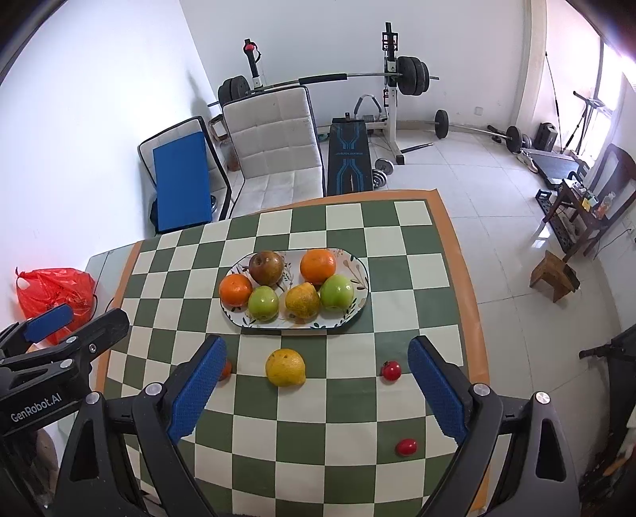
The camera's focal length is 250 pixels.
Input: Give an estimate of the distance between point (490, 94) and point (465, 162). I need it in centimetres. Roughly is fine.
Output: The distance is about 94 centimetres.
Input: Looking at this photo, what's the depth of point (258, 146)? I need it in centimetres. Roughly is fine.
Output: Looks like 102 centimetres.
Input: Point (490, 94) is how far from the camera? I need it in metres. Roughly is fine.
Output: About 1.45 metres from the camera.
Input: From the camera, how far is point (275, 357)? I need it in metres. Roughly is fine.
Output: Looks like 0.34 metres.
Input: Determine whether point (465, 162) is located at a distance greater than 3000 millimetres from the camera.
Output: no
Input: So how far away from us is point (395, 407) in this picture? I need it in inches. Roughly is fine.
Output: Estimated at 13 inches.
